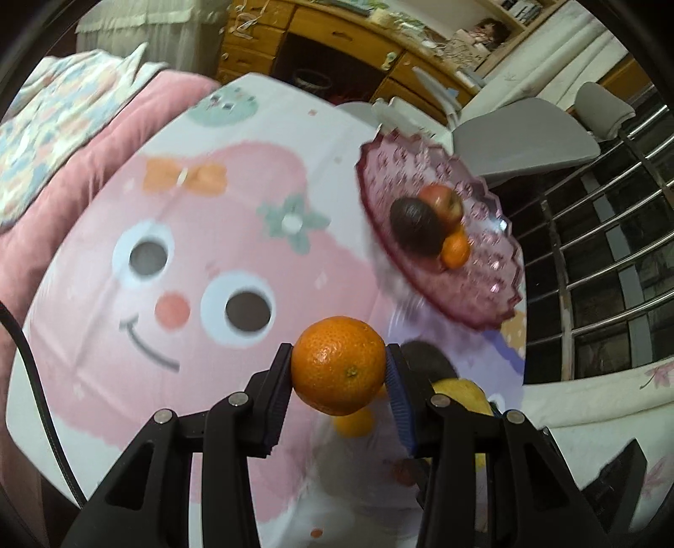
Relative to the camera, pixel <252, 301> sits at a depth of 22.4cm.
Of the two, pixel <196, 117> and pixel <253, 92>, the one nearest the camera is pixel <196, 117>.
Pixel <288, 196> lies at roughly 27.4cm from the camera.
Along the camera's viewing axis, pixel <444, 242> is 31.1cm out.
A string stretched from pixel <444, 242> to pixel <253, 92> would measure 37.1cm.
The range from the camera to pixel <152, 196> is 21.1cm.
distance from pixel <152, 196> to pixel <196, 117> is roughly 14.5cm
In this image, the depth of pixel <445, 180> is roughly 34.7cm.
